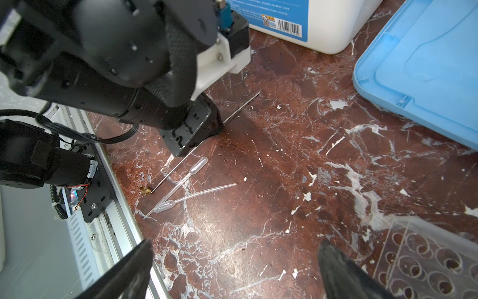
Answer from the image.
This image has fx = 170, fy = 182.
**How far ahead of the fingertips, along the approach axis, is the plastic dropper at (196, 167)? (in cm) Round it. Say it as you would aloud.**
sixteen centimetres

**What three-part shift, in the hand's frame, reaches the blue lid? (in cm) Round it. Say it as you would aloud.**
right twenty-two centimetres / up eight centimetres / forward sixteen centimetres

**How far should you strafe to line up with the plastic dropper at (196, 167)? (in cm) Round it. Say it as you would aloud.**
left five centimetres

